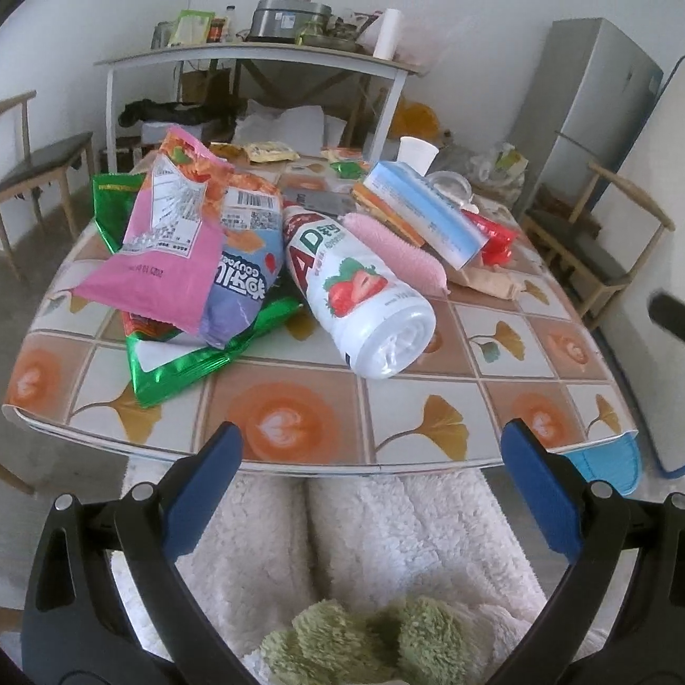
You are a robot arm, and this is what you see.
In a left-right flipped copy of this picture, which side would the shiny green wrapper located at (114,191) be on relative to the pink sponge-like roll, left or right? right
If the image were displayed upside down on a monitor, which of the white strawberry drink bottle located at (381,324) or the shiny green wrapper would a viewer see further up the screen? the white strawberry drink bottle
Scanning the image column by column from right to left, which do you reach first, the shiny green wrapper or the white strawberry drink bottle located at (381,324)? the white strawberry drink bottle
